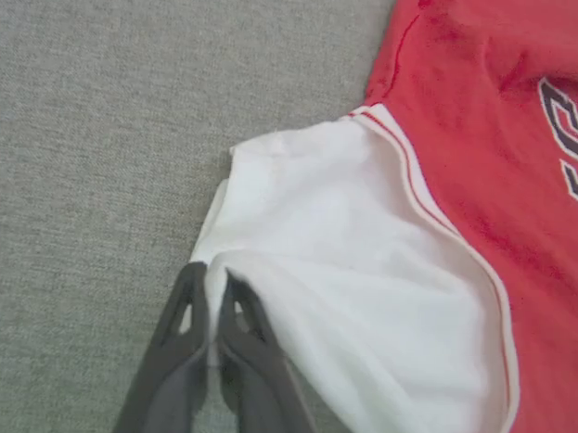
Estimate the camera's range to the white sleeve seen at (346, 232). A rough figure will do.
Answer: 16 centimetres
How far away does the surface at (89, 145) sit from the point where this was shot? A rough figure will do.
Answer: 14 centimetres
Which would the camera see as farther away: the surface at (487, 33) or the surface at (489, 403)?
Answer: The surface at (487, 33)
